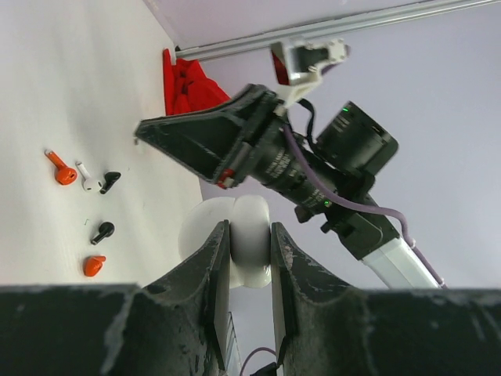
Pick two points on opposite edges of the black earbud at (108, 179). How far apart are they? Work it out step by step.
Actual span ≈ 2.6 cm
Opposite edges: (100, 189), (115, 172)
Span in the image = √((115 − 100)² + (189 − 172)²) = 23 px
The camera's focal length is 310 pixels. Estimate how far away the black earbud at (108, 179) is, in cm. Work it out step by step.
Distance from the camera = focal length × actual span / span in the image = 310 × 2.6 / 23 = 35.0 cm
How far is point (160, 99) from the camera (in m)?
0.592
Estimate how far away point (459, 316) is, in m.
0.032
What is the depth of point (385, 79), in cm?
82.9
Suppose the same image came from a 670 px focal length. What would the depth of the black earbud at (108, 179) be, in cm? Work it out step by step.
Distance from the camera = focal length × actual span / span in the image = 670 × 2.6 / 23 = 75.7 cm
